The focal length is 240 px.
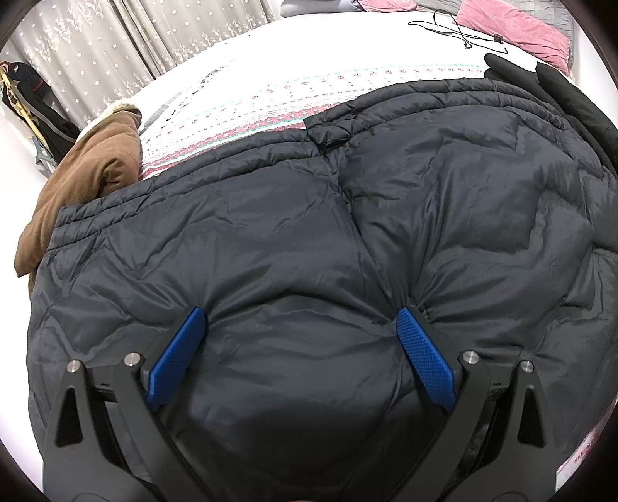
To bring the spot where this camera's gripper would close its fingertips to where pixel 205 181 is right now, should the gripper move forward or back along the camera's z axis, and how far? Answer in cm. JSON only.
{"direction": "forward", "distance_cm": 3.3}

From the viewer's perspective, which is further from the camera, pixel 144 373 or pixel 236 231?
pixel 236 231

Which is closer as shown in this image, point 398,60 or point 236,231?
point 236,231

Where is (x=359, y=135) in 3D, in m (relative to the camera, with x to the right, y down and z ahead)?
(0.047, -0.087, 0.170)

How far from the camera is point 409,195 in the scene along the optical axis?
0.119m

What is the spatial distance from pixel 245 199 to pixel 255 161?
1.60 inches

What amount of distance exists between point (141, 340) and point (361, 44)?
608 millimetres

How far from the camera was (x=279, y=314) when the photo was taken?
111 mm

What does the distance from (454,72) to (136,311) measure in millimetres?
501

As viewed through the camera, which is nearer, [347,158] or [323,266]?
[323,266]

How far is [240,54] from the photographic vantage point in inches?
21.77

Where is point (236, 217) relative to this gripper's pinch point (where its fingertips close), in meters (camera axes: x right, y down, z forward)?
(-0.037, -0.051, 0.007)

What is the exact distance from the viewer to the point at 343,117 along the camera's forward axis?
0.192m

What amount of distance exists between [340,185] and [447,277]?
8.6cm

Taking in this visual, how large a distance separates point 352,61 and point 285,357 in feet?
1.435

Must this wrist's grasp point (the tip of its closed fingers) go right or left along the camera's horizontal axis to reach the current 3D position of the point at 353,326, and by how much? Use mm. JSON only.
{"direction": "right", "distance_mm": 26}

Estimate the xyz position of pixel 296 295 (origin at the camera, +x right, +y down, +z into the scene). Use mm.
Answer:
(-1, 24, 115)

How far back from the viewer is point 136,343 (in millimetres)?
109

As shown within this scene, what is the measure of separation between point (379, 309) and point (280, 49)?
658 mm

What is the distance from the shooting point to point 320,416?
82 mm

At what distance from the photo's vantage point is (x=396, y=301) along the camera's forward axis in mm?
110

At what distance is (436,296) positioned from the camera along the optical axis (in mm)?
102

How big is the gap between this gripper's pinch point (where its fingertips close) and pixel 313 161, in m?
0.103

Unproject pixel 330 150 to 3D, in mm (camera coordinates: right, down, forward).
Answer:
(25, -75, 176)

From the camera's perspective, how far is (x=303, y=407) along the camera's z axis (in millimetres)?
85

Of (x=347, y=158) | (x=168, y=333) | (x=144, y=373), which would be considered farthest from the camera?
(x=347, y=158)

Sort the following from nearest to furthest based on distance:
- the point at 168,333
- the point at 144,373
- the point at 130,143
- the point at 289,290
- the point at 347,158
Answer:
1. the point at 144,373
2. the point at 168,333
3. the point at 289,290
4. the point at 347,158
5. the point at 130,143
